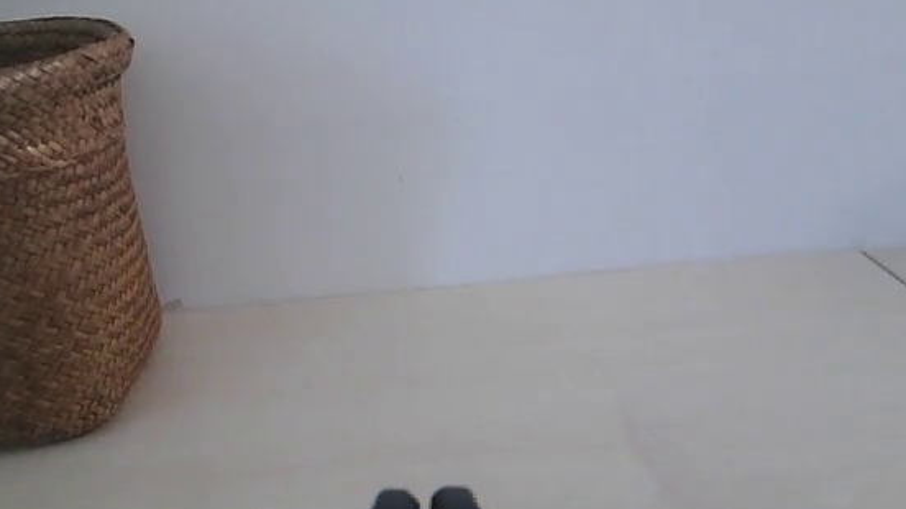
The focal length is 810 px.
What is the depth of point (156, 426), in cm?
54.5
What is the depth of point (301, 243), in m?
0.67
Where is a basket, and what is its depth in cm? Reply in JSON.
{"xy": [33, 304], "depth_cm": 48.2}
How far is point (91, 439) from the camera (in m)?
0.54
